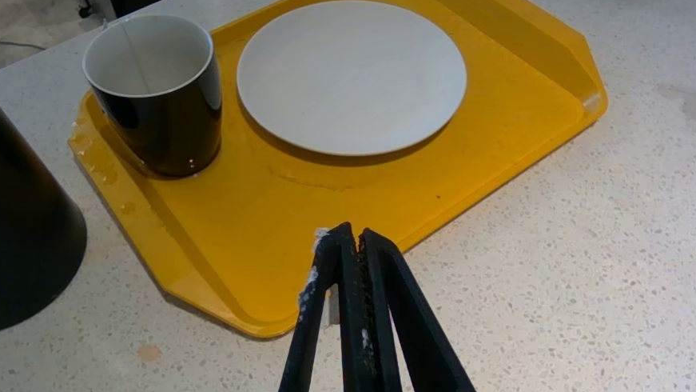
<question>How far from the camera would you say the yellow tray at (220, 226) is (millimeters)?</question>
<answer>The depth is 401 mm.</answer>
<question>Compared to 120 mm, is the black mug at (149, 58) wider? Yes or no?</question>
<answer>no</answer>
